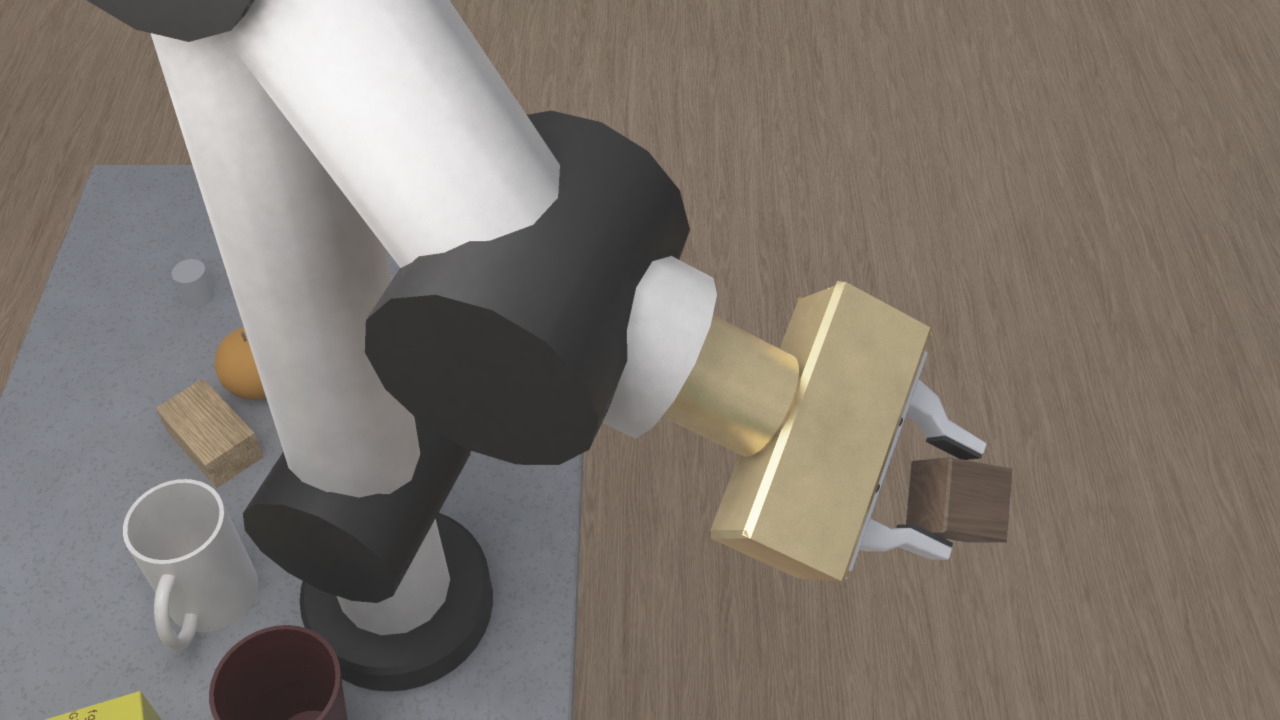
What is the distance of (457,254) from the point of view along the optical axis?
0.510m

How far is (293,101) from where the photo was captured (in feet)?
1.622

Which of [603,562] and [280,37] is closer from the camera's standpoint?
[280,37]

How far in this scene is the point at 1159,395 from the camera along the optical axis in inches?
82.54

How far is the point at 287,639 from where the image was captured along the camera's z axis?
2.804ft

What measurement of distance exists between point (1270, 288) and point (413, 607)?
1.868 m

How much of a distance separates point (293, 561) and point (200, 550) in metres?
0.100

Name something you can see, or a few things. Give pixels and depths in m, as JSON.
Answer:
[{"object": "block", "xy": [960, 499], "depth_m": 0.606}]

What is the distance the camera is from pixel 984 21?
272.6cm

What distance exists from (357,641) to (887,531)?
0.467 m

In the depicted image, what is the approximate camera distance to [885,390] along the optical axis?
0.595 meters

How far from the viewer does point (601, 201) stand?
53.7 cm

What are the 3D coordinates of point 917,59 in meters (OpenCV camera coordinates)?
(0.575, -0.623, 2.647)

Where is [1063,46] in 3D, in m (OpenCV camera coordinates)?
(0.886, -0.656, 2.671)

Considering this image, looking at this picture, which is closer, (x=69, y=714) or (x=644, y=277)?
(x=644, y=277)

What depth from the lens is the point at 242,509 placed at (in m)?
1.030

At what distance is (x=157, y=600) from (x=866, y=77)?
204.5 centimetres

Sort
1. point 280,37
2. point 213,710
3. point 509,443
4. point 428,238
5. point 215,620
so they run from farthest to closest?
1. point 215,620
2. point 213,710
3. point 509,443
4. point 428,238
5. point 280,37
